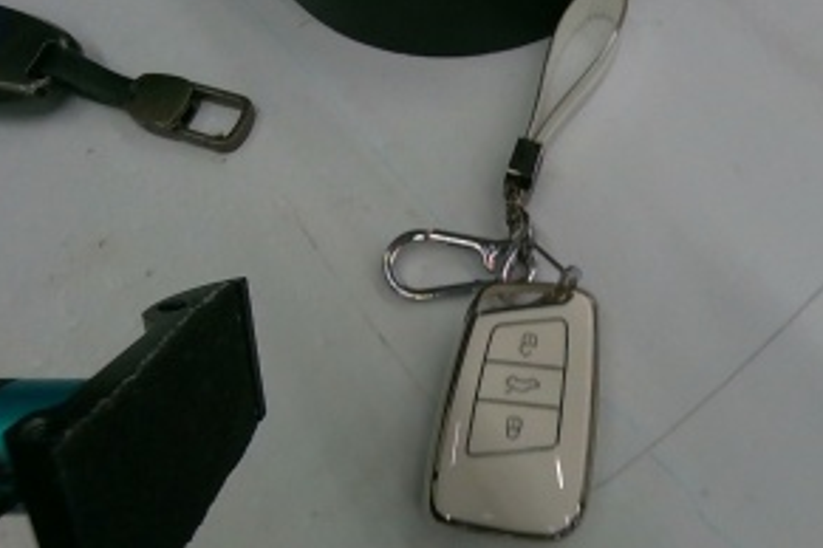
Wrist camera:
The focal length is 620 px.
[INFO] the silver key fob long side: 6.5cm
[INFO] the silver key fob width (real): 3.7cm
